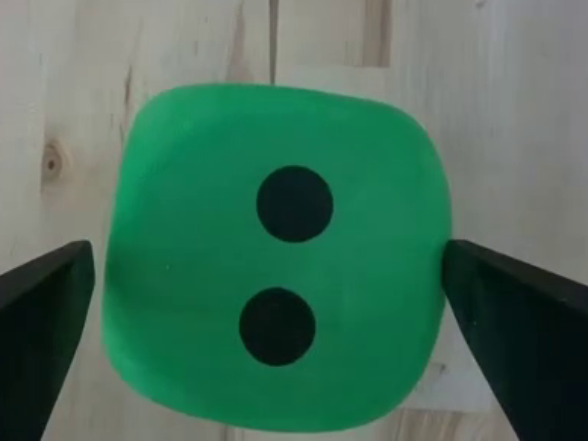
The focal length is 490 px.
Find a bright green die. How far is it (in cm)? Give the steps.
Position in the image: (276, 273)
Edge pixels: (110, 238), (439, 279)
Size in the image = sqrt((439 - 110)^2 + (279 - 238)^2) = 332 px
Real size ≈ 7.3 cm
Distance from the camera = focal length * real size / size in the image = 490 * 7.3 / 332 = 10.8 cm
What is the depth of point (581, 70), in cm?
18.5
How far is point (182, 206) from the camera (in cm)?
10.8
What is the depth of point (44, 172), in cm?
18.8
